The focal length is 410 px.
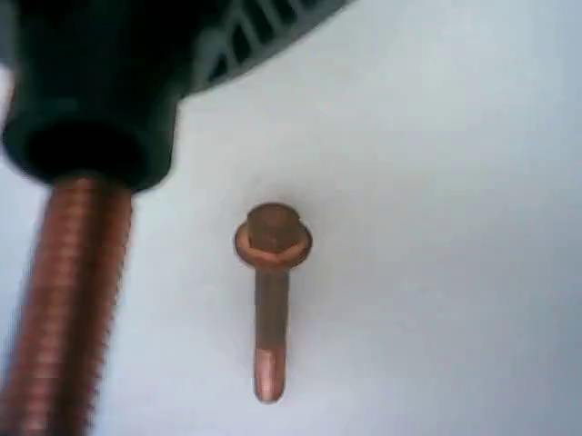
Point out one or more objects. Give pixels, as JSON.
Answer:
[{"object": "black sleeve", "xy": [86, 119]}]

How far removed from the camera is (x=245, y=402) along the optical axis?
193 mm
